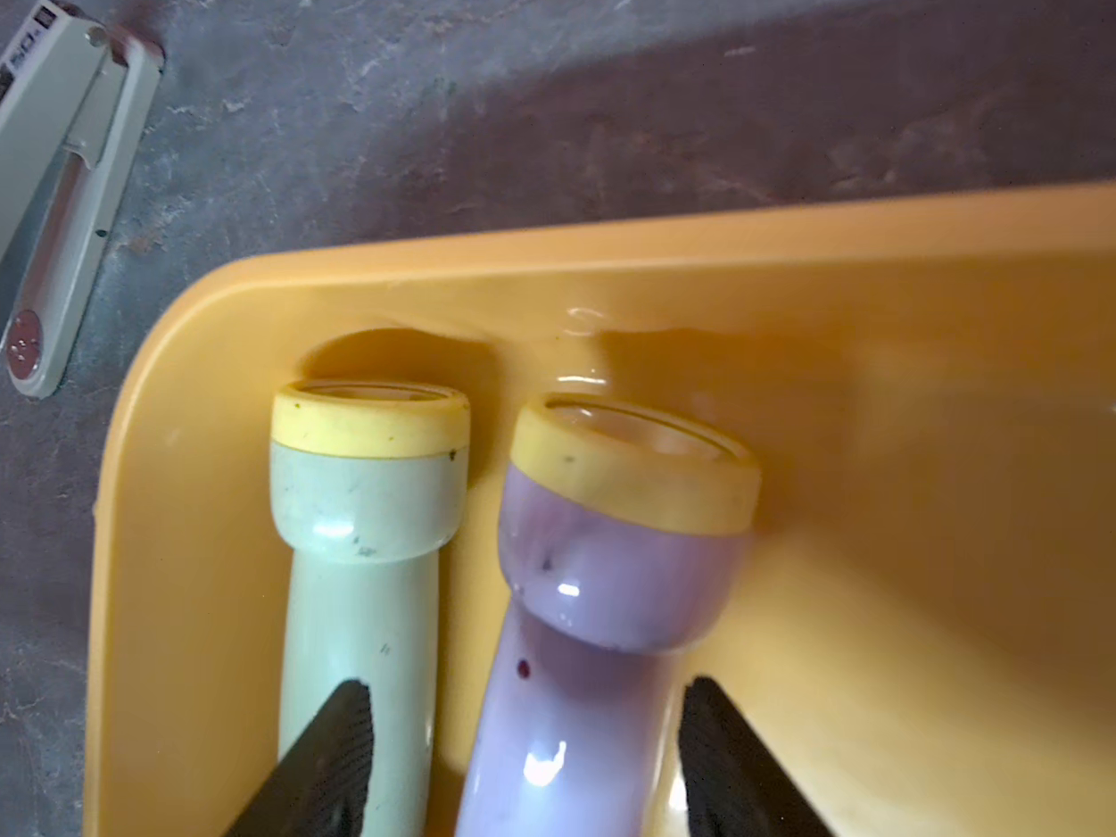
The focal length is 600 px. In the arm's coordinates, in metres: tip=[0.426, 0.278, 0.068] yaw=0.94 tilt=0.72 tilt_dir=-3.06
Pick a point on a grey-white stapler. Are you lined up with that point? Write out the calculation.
Grey-white stapler: at (5, 197)
Where the gripper would land if it went straight down: (547, 698)
Offset right in the picture ~ -0.224 m
Offset up in the picture ~ 0.118 m
Picture right, in the arm's axes = (cos(yaw), sin(yaw)) = (cos(0.94), sin(0.94)) = (0.590, 0.808)
Picture up, in the arm's axes = (-sin(yaw), cos(yaw)) = (-0.808, 0.590)
Move = offset right * picture right + offset up * picture up = -0.224 * (0.590, 0.808) + 0.118 * (-0.808, 0.590) = (-0.228, -0.111) m
Target = tip + move = (0.426, 0.278) + (-0.228, -0.111) = (0.198, 0.167) m
Distance to move = sqrt((-0.228)**2 + (-0.111)**2) = 0.254 m
Lined up (within 0.02 m)? 0.254 >= 0.02, so no
